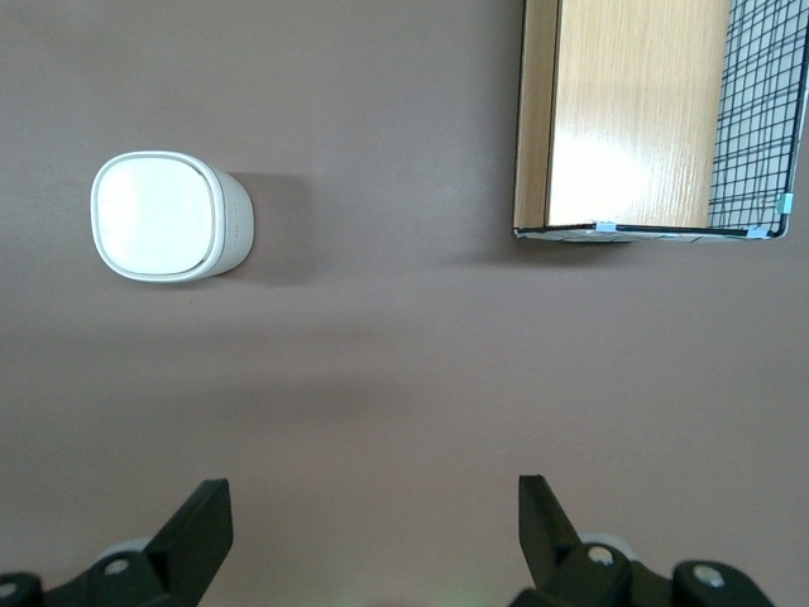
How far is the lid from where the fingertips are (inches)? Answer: approx. 17.3 in
